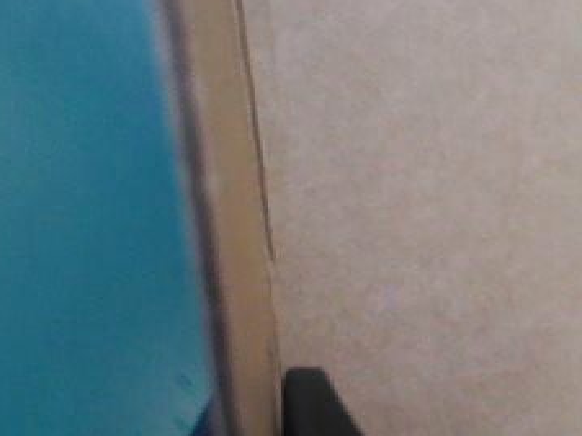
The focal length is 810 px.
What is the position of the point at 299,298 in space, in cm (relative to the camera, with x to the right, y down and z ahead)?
(0.3, 2.3, 23.3)

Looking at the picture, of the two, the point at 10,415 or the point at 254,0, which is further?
the point at 10,415

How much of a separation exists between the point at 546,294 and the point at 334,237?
59mm

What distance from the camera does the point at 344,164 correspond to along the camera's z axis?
0.740 ft

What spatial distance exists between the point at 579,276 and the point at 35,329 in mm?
161

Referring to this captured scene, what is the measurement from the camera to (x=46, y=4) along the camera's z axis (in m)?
0.232

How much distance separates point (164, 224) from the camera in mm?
238

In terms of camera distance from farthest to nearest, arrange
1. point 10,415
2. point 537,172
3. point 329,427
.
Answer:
point 10,415 → point 537,172 → point 329,427

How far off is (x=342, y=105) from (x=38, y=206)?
0.097 meters

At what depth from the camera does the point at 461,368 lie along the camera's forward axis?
0.749 ft

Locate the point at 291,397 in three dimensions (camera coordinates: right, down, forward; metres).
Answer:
(0.000, 0.023, 0.105)

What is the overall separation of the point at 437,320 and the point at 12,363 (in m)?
0.133

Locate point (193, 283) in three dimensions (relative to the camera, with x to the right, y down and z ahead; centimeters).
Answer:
(-2.9, 1.9, 23.9)

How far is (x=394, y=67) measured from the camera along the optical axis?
219 mm

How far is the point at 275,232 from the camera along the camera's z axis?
0.232m

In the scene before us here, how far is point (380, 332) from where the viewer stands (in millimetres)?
231

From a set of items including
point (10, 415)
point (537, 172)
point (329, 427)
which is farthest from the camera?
point (10, 415)

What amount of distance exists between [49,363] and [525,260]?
0.480ft

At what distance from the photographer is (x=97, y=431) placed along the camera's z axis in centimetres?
25.3

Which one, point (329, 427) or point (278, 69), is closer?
point (329, 427)

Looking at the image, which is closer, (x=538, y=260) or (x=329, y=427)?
(x=329, y=427)

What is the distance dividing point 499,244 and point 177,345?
0.099 m

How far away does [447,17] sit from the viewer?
0.215 metres
